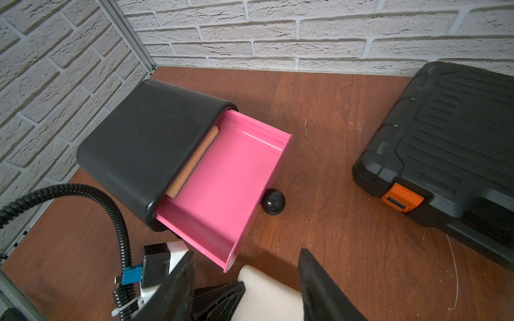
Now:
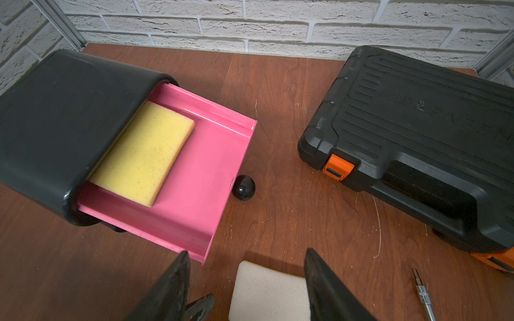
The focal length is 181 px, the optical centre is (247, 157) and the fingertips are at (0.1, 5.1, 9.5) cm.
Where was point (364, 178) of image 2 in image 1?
[437, 214]
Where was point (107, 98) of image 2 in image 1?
[183, 123]
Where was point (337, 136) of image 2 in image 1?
[402, 164]
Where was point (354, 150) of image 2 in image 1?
[424, 181]
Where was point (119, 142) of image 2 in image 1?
[188, 162]
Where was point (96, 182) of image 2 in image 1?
[169, 193]
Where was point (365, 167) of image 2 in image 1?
[439, 202]
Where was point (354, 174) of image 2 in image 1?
[423, 208]
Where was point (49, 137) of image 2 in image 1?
[139, 155]
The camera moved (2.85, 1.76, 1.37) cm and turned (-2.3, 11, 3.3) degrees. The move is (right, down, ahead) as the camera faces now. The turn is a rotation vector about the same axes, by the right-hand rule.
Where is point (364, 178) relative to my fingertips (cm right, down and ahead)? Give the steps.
In image 1: (437, 214)
Lens distortion: small, but non-square pixels can throw off triangulation
Estimated depth ≈ 27.0 cm
Right of the camera = (x − centre x) × depth / focal length = (364 − 247) × 27.0 / 181 = 17.5 cm
Down from the camera = (y − centre y) × depth / focal length = (178 − 157) × 27.0 / 181 = 3.1 cm
From the fingertips = (right, down, depth) − fingertips = (17.5, 3.1, 27.0) − (0.1, 5.1, 9.5) = (17.4, -2.0, 17.5) cm
If I closed now, would that point be between the fingertips? no
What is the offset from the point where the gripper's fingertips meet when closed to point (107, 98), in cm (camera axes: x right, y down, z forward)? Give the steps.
In image 1: (183, 123)
Lens distortion: small
Corrected for the turn = (183, 123) rotated by (2.3, -11, -3.3) degrees = (137, 117)
Shift in x = 137 − 107 = 30 px
Pixels from centre = 137 − 247 = -110 px
Depth = (focal length × move right − pixels from centre × move ahead) / shift = (181 × 2.85 − (-110) × 1.37) / 30 = (515.85 − (-150.7)) / 30 = 666.55 / 30 = 22.2 cm
Right of the camera ≈ -17.3 cm
Down from the camera ≈ -6.8 cm
From the fingertips = (right, down, depth) − fingertips = (-17.3, -6.8, 22.2) − (0.1, 5.1, 9.5) = (-17.4, -11.9, 12.7) cm
If I closed now, would that point be between the fingertips? no
